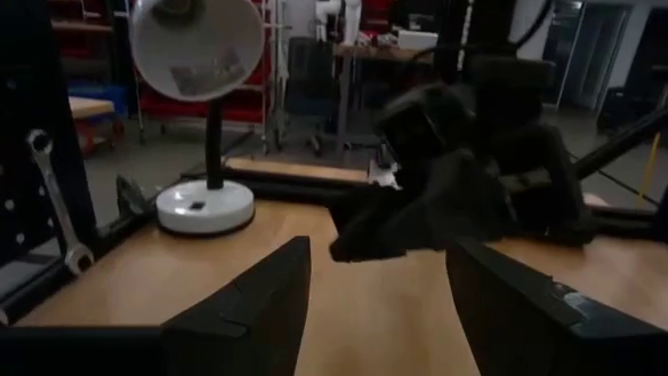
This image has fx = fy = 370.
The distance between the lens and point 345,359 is 29.6 centimeters.
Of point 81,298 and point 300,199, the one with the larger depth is point 300,199.
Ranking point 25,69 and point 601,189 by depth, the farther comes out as point 601,189.
